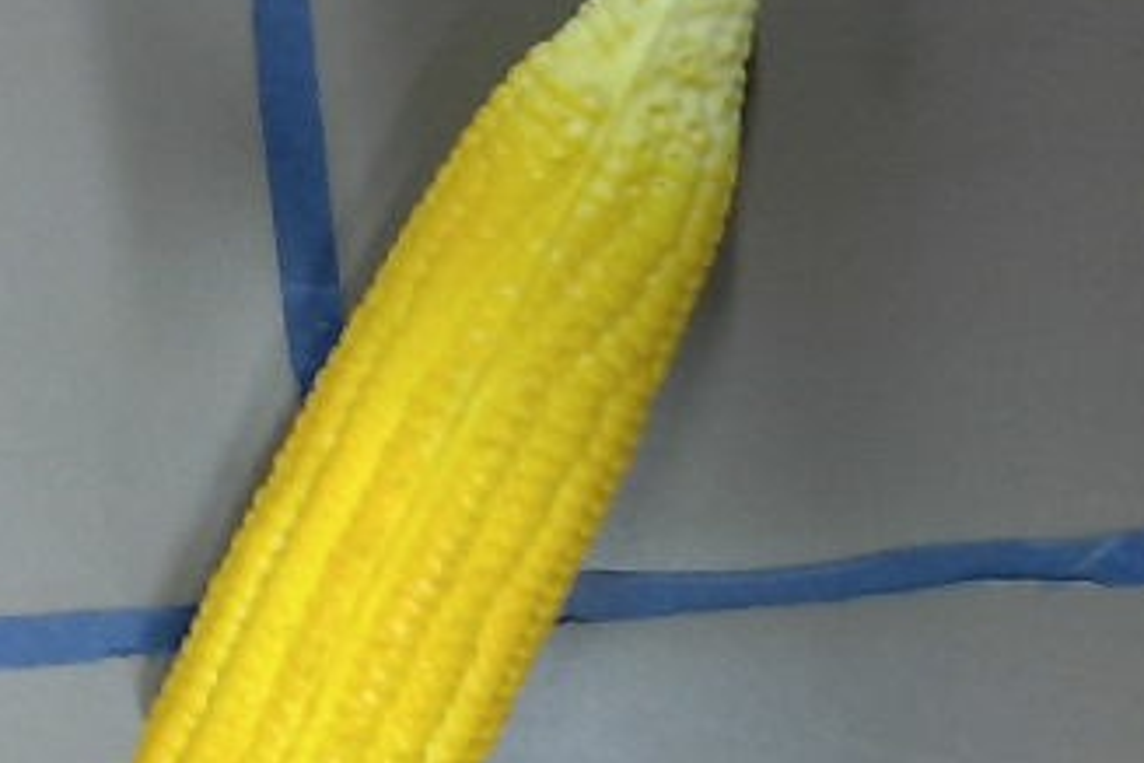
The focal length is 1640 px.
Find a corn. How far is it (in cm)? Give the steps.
Location: (411, 540)
Edges: (320, 380), (598, 520)
Size in pixels = √((598 − 320)² + (520 − 380)²) = 311 px
Actual size ≈ 4.9 cm
Distance from the camera = focal length × actual size ÷ size in pixels = 1640 × 4.9 ÷ 311 = 25.8 cm
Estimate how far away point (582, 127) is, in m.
0.238
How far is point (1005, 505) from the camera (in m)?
0.303
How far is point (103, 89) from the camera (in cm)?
27.6
